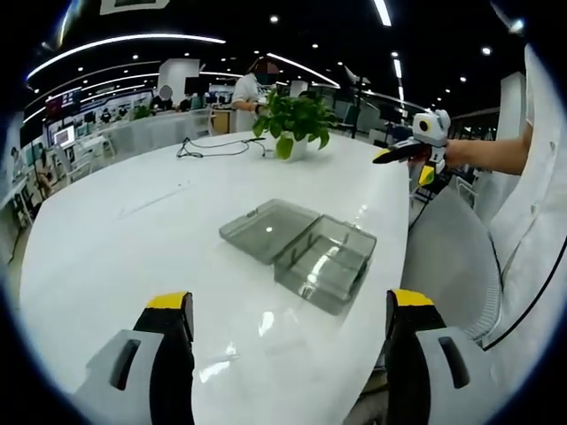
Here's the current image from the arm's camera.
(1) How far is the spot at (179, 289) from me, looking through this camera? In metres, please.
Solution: 0.222 m
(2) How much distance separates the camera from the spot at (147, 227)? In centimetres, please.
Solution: 31.7 cm
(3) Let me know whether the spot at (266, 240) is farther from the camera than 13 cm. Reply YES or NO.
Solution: YES
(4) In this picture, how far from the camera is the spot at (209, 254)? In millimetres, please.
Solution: 292 mm
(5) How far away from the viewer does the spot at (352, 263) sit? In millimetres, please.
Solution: 312 mm
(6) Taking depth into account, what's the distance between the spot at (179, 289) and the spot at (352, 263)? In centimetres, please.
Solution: 28.9 cm
